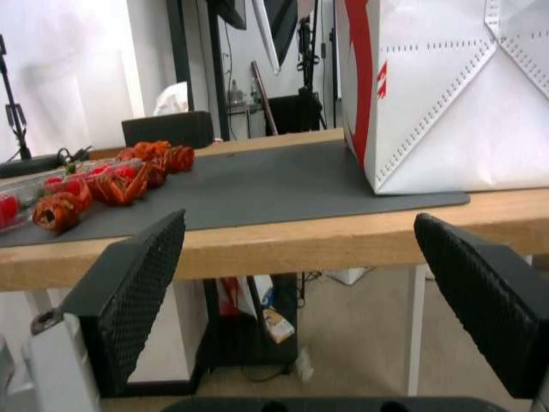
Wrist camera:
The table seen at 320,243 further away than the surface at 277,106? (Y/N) N
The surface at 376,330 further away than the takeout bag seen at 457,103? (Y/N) Y
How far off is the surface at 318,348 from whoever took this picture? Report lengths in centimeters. It's 126.6 centimeters away.
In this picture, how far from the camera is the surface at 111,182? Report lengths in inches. 13.2 inches.
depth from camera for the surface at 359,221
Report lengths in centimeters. Approximately 21.2 centimeters.
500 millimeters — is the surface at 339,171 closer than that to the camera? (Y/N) Y
